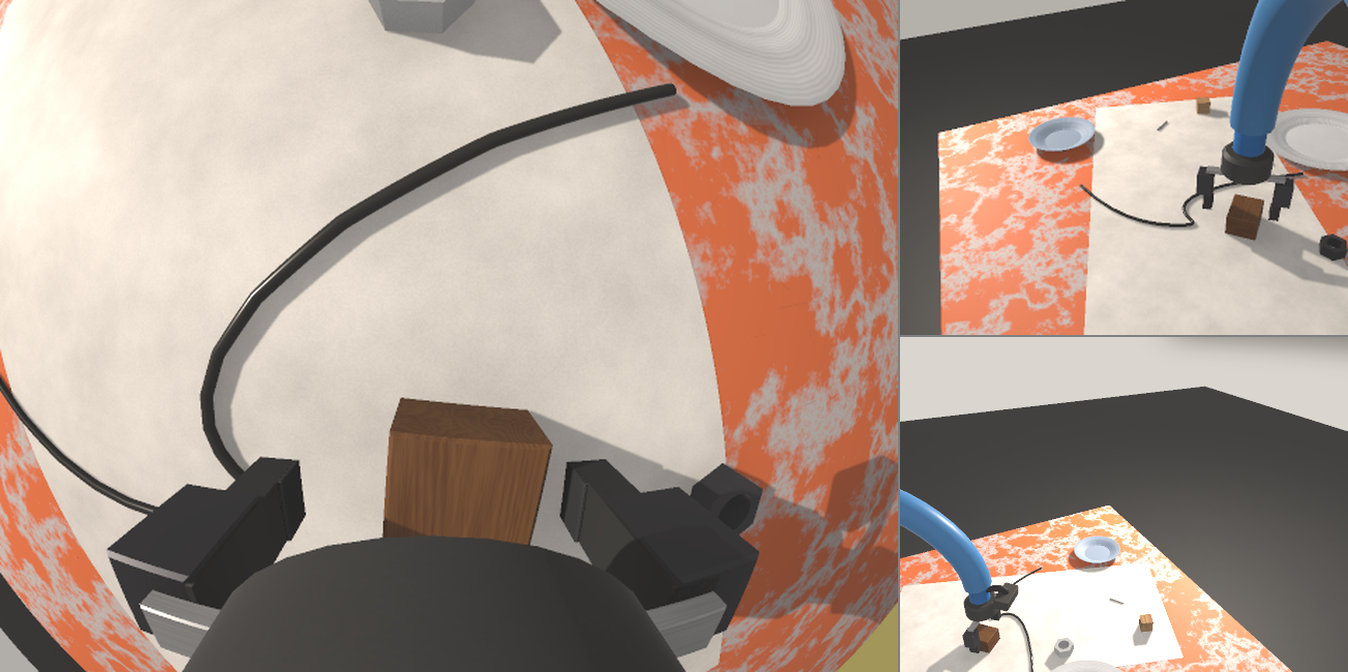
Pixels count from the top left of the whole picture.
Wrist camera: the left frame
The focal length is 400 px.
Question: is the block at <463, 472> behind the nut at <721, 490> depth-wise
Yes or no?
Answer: no

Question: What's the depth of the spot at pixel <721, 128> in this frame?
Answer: Estimated at 13.0cm.

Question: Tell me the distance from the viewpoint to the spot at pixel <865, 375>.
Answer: Close to 14.7cm.

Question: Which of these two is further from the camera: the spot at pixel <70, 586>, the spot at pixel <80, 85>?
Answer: It's the spot at pixel <70, 586>.

